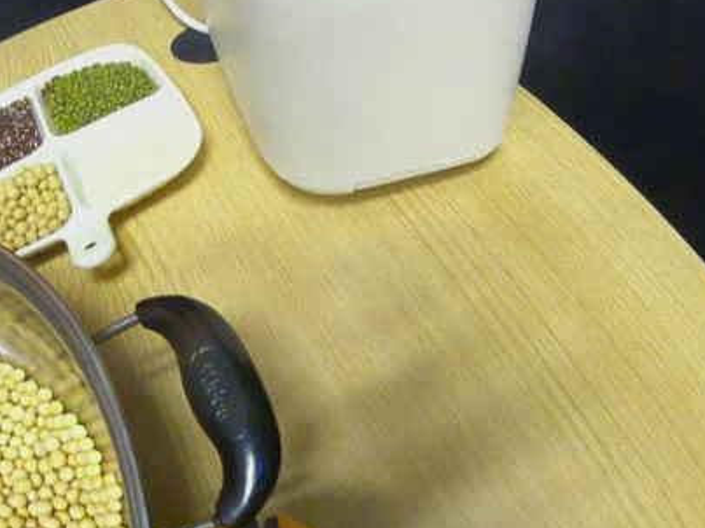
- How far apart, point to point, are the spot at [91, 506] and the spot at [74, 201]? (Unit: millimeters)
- approximately 159mm
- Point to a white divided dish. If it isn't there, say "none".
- [77, 145]
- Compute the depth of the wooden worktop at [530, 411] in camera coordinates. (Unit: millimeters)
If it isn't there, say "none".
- approximately 201mm
